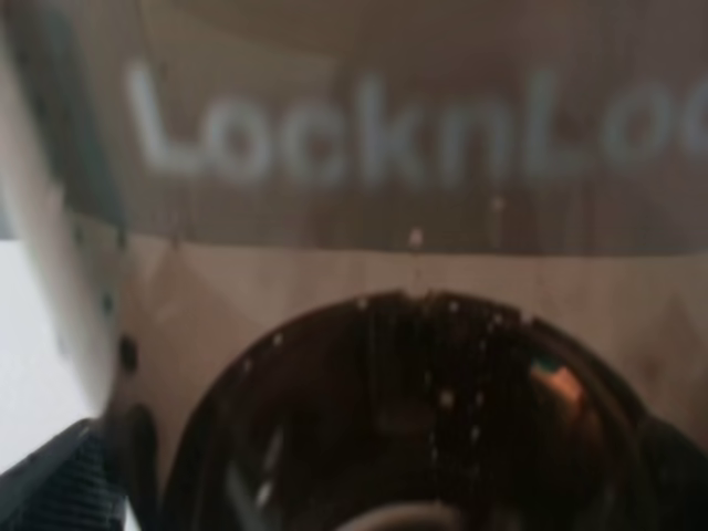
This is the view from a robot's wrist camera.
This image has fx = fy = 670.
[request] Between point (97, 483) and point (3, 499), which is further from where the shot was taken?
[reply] point (97, 483)
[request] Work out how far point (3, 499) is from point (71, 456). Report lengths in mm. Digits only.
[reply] 17
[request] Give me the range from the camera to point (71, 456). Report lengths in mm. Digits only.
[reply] 108
